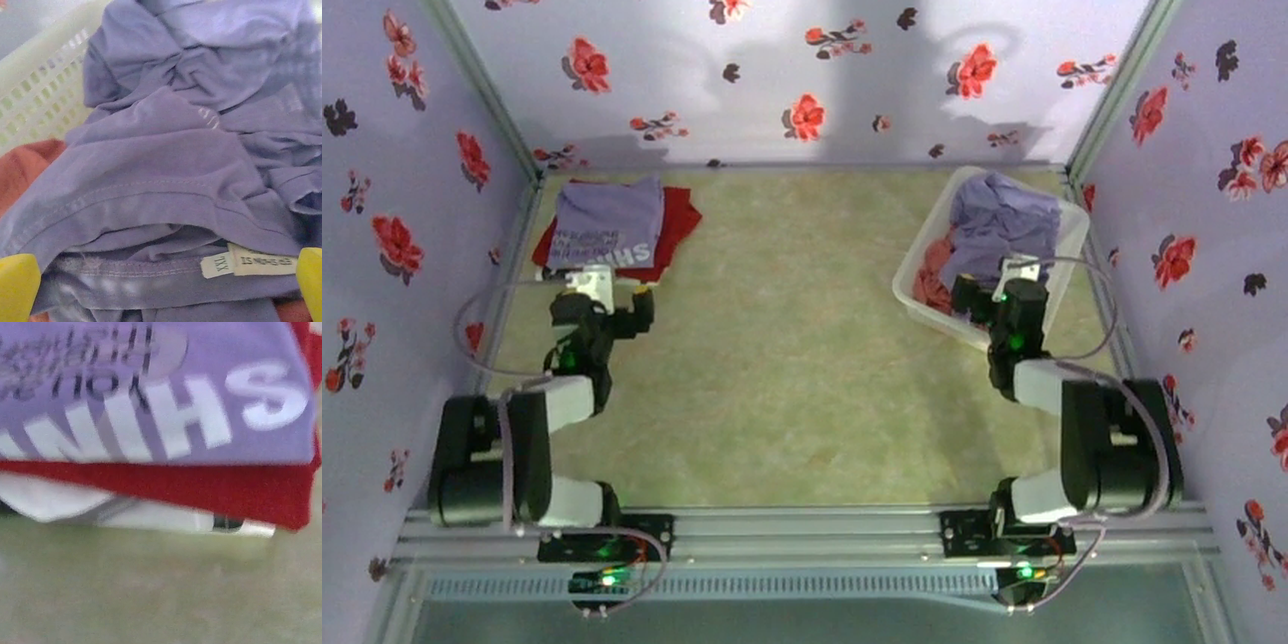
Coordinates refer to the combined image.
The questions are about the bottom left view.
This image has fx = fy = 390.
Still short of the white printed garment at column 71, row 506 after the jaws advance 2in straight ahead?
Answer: yep
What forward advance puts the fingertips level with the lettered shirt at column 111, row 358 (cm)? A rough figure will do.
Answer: 10cm
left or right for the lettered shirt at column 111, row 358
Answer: left
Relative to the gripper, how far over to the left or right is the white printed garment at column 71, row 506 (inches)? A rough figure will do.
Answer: 2in to the left
